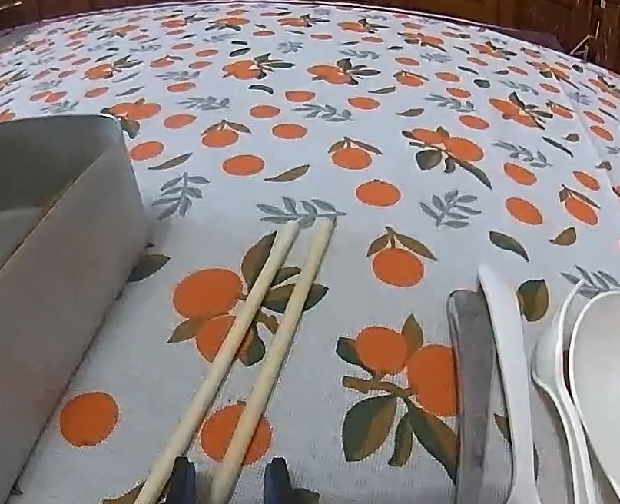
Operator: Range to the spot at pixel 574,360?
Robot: 135 millimetres
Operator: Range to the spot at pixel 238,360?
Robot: 152 millimetres
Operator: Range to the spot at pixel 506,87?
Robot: 365 millimetres
